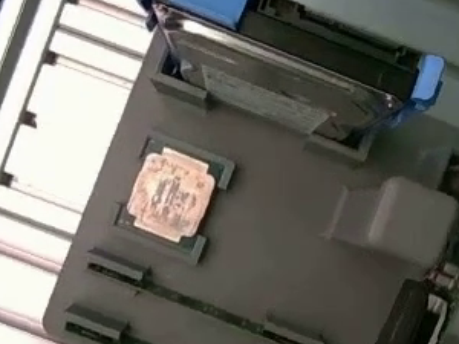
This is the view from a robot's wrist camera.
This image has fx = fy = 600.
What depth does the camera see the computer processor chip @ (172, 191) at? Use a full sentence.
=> The estimated depth of the computer processor chip @ (172, 191) from the camera is 13.7 inches.
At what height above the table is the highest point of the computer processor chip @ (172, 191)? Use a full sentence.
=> Measured up from the table, the highest point of the computer processor chip @ (172, 191) is at 0.9 inches.
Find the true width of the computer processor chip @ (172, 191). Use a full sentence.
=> Measured across, the computer processor chip @ (172, 191) comes to 1.7 inches.
